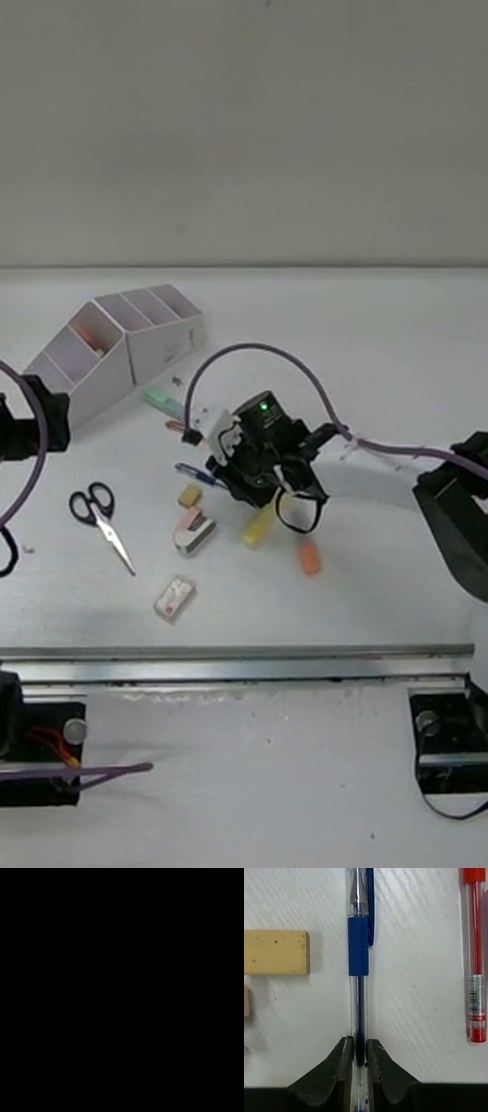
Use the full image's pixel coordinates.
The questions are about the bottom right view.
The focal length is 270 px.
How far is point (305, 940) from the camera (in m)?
0.129
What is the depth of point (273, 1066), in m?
0.152
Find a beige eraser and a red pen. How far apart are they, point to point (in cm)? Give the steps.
Beige eraser: pixel (274, 952), depth: about 12.9 cm
Red pen: pixel (474, 946), depth: about 14.0 cm
Offset across the image: about 10.1 cm
Depth offset = 14.0 - 12.9 = 1.1 cm
Total distance = sqrt(offset across the image^2 + depth offset^2) = sqrt(10.1^2 + 1.1^2) = 10.2 cm
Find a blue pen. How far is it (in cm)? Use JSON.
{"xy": [359, 946], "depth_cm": 13.3}
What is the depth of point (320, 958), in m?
0.142
